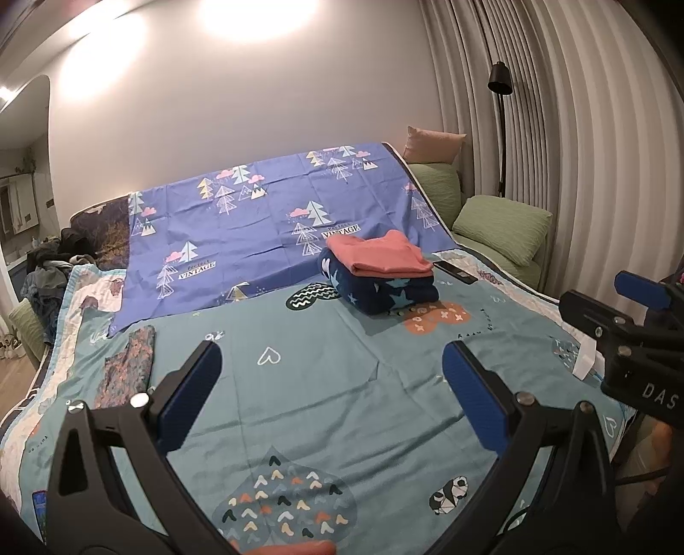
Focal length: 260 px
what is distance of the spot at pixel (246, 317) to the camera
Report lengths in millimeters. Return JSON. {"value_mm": 536}
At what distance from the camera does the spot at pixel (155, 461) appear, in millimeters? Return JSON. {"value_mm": 40}
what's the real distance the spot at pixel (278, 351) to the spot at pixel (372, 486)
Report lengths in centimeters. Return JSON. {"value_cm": 27.5}
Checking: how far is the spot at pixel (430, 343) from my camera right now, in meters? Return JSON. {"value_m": 0.403}
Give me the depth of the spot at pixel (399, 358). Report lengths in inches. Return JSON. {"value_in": 15.0}
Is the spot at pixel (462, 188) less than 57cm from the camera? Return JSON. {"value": false}
